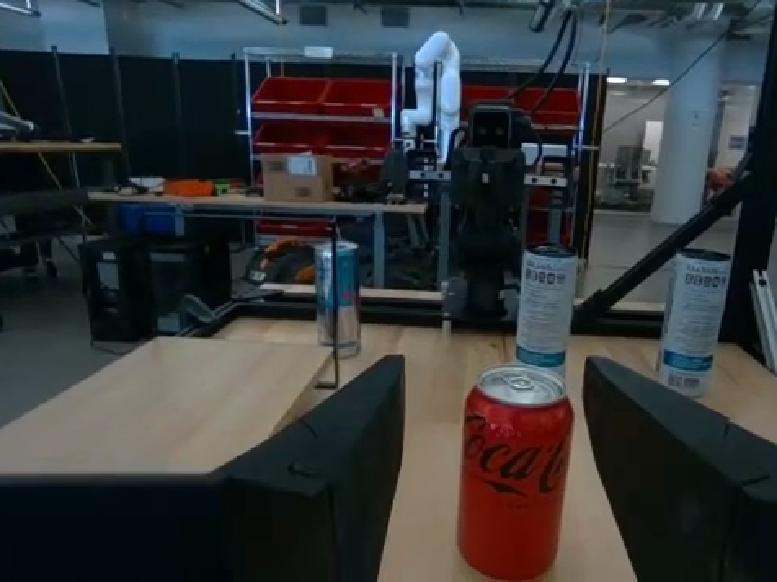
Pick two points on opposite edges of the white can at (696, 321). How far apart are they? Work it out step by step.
Actual size ≈ 5.5 cm
Edges: (665, 316), (719, 326)
Size in the image = √((719 − 665)² + (326 − 316)²) = 55 px
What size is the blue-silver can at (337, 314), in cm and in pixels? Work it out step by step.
Actual size ≈ 14.0 cm
Edges: (335, 243), (339, 355)
Size in the image = √((339 − 335)² + (355 − 243)²) = 112 px
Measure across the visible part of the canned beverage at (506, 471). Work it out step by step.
Actual size ≈ 5.8 cm
Edges: (462, 469), (565, 474)
Size in the image = √((565 − 462)² + (474 − 469)²) = 103 px
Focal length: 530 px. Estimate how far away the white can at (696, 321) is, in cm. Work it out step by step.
Depth = focal length × actual size ÷ size in the image = 530 × 5.5 ÷ 55 = 53.0 cm
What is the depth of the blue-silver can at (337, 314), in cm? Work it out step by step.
Depth = focal length × actual size ÷ size in the image = 530 × 14.0 ÷ 112 = 66.2 cm
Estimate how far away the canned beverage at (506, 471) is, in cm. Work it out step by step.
Depth = focal length × actual size ÷ size in the image = 530 × 5.8 ÷ 103 = 29.8 cm
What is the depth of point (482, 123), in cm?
60.1
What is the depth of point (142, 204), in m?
2.730
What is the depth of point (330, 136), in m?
3.578
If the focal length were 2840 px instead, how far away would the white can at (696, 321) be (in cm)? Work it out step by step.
Depth = focal length × actual size ÷ size in the image = 2840 × 5.5 ÷ 55 = 284.0 cm
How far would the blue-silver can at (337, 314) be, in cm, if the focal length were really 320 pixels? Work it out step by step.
Depth = focal length × actual size ÷ size in the image = 320 × 14.0 ÷ 112 = 40.0 cm
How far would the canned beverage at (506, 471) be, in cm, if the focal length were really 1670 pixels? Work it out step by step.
Depth = focal length × actual size ÷ size in the image = 1670 × 5.8 ÷ 103 = 94.0 cm
